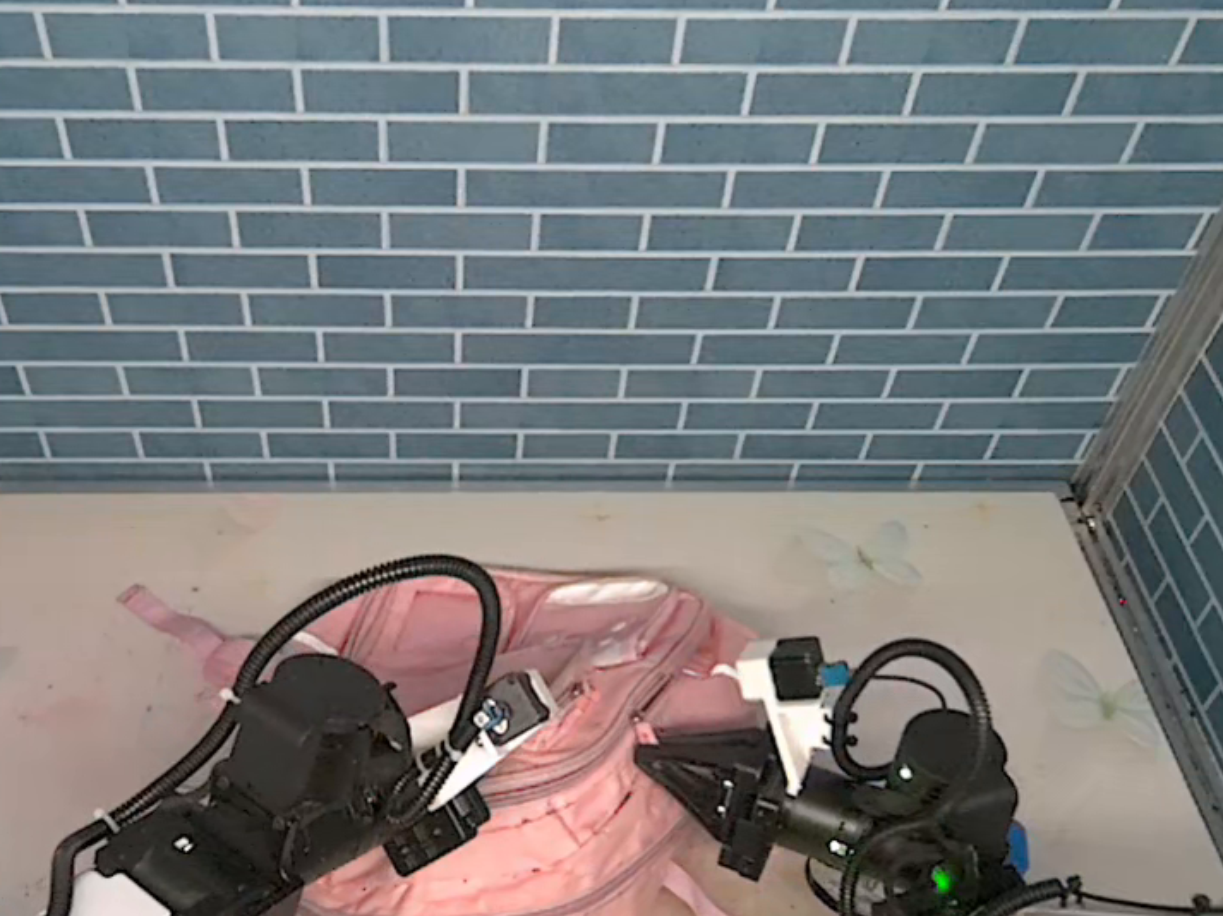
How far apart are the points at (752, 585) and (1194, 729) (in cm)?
41.5
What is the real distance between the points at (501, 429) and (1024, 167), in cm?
49.6
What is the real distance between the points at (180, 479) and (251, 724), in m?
0.721
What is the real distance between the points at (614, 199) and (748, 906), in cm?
56.4
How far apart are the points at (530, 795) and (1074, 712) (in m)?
0.583
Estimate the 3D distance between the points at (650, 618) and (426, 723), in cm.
31.5
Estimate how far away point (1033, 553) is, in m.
1.208
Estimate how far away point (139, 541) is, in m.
1.195
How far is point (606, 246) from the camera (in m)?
1.073
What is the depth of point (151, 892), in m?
0.574
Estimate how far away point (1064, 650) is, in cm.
111.8
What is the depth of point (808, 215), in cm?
103.9
